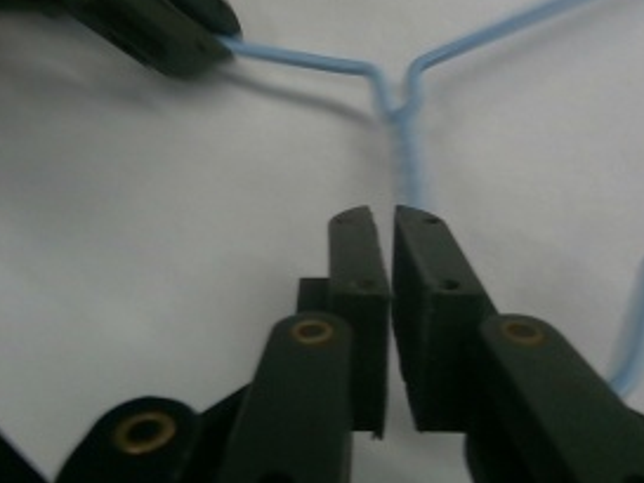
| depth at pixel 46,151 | 17.1 centimetres. |
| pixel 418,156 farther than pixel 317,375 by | 9.4 centimetres. |
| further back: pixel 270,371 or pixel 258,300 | Pixel 258,300. |
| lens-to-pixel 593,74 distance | 15.8 centimetres. |
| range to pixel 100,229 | 16.0 centimetres. |
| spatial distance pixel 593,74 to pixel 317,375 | 14.7 centimetres. |
